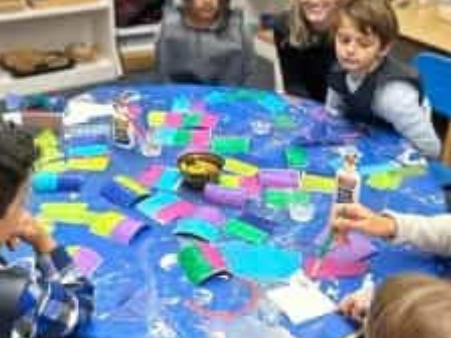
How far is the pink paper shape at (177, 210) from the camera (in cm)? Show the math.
Edges: (156, 220), (194, 205)
Real size ~ 10.2 cm
Size in the image = sqrt((194 - 156)**2 + (220 - 205)**2) = 41 px
Focal length ~ 680 px
Depth = focal length * real size / size in the image = 680 * 10.2 / 41 = 169.2 cm
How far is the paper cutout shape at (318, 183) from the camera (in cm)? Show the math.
Edges: (300, 181), (336, 185)
Real size ~ 9.7 cm
Size in the image = sqrt((336 - 300)**2 + (185 - 181)**2) = 36 px
Depth = focal length * real size / size in the image = 680 * 9.7 / 36 = 183.2 cm
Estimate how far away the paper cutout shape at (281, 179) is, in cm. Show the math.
Edges: (258, 178), (300, 179)
Real size ~ 11.3 cm
Size in the image = sqrt((300 - 258)**2 + (179 - 178)**2) = 42 px
Depth = focal length * real size / size in the image = 680 * 11.3 / 42 = 183.0 cm
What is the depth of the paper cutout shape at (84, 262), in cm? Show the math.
Edges: (66, 247), (98, 269)
Real size ~ 8.5 cm
Size in the image = sqrt((98 - 66)**2 + (269 - 247)**2) = 39 px
Depth = focal length * real size / size in the image = 680 * 8.5 / 39 = 148.2 cm
